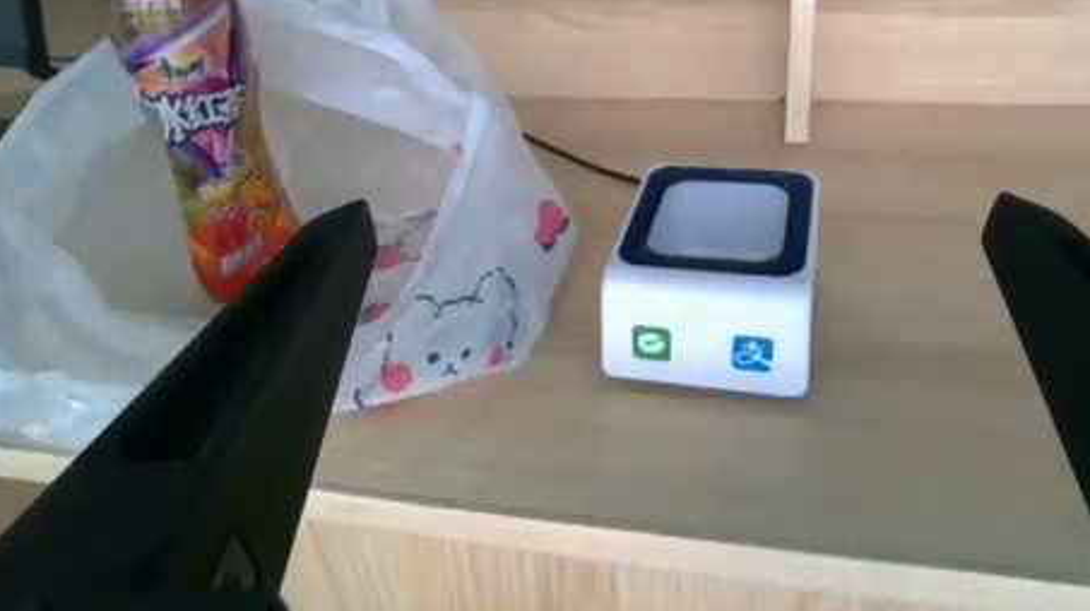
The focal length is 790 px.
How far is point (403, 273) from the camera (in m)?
0.475
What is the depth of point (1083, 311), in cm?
9.8
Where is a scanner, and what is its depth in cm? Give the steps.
Pixel: (713, 280)
Opposite edges: (603, 274), (815, 285)
Span in the image = √((815 - 603)² + (285 - 274)²) = 212 px
True span ≈ 9.4 cm
Distance = focal length · true span / span in the image = 790 · 9.4 / 212 = 35.0 cm
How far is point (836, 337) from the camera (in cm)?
40.4
